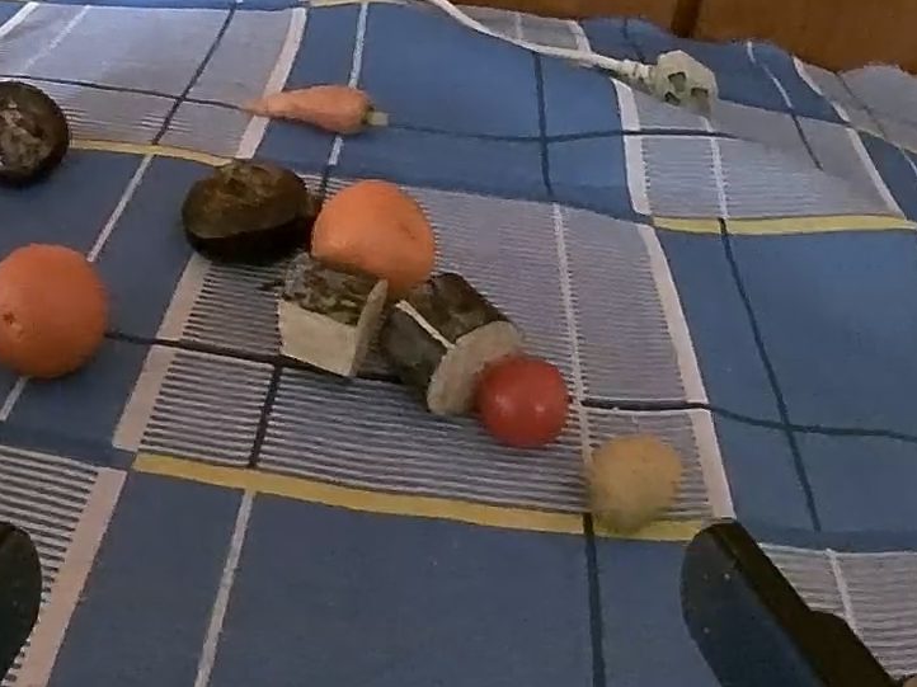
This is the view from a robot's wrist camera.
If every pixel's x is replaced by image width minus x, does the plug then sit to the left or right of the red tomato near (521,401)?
Left
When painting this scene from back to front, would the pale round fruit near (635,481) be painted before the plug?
No
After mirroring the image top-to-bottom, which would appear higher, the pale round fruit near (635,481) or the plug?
The pale round fruit
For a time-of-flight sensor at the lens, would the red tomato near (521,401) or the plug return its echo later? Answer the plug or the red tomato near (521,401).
The plug
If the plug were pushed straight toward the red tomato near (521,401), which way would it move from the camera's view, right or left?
Left
